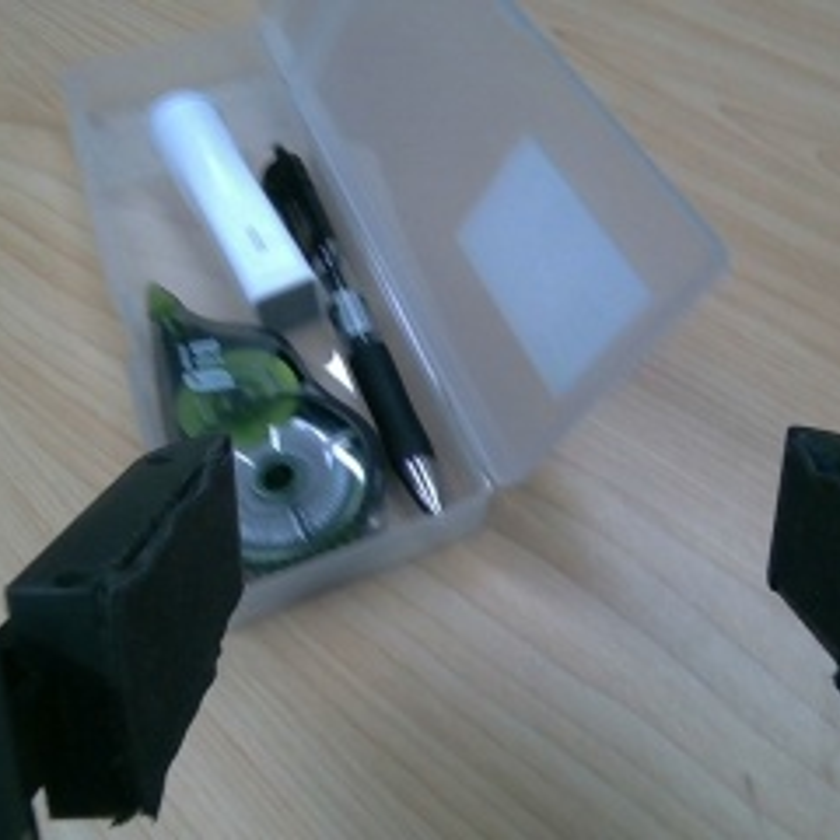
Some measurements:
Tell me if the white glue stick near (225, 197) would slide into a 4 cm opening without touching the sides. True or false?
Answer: true
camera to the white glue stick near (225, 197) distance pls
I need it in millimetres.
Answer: about 226 mm
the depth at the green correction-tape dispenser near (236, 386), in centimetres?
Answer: about 19.3 cm
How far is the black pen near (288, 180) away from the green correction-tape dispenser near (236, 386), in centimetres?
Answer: about 8.6 cm
